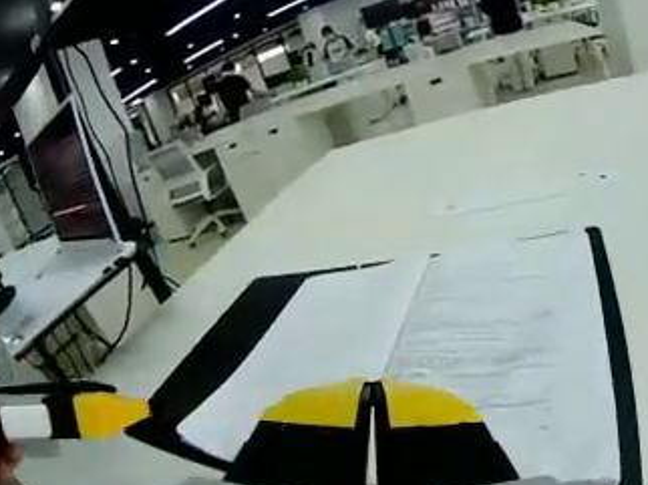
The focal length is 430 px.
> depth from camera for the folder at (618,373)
24.1 centimeters
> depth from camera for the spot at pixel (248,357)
47.0 centimeters
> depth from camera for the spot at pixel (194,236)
349.2 centimeters
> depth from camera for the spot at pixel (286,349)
45.4 centimeters
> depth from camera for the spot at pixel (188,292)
72.1 centimeters
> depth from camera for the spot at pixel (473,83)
224.8 centimeters
